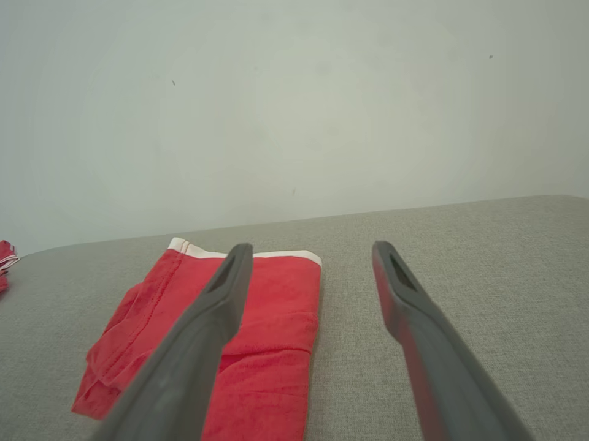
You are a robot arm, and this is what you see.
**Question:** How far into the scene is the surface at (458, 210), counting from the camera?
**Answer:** Around 41.8 centimetres

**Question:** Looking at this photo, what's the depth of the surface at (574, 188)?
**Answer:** Around 53.5 centimetres

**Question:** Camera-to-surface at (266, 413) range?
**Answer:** Around 18.0 centimetres

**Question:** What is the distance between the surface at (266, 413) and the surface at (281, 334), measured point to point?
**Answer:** Around 5.5 centimetres

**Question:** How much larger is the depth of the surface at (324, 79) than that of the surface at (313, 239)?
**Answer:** Around 15.2 centimetres

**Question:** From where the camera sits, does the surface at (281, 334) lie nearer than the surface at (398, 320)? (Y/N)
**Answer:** N

